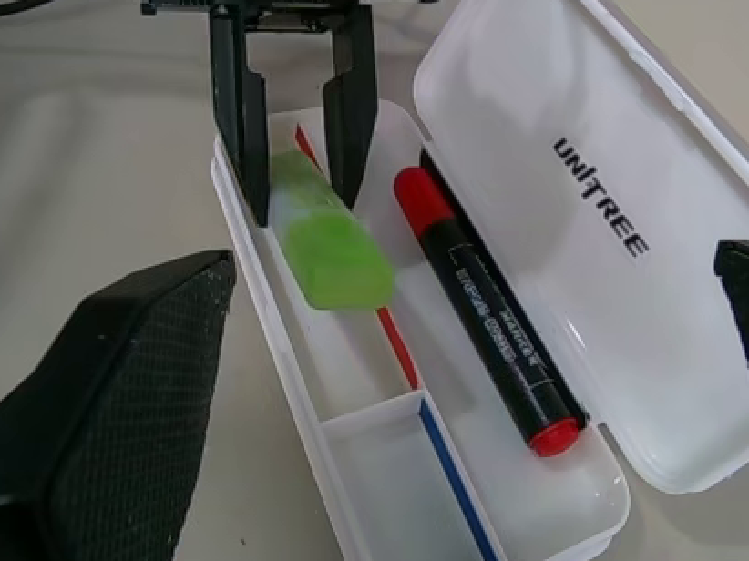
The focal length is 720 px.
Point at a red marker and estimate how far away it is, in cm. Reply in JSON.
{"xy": [476, 306], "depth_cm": 25.4}
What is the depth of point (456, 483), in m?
0.222
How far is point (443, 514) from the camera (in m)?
0.219
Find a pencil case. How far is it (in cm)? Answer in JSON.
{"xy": [578, 228], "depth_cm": 25.0}
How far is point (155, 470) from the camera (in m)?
0.073
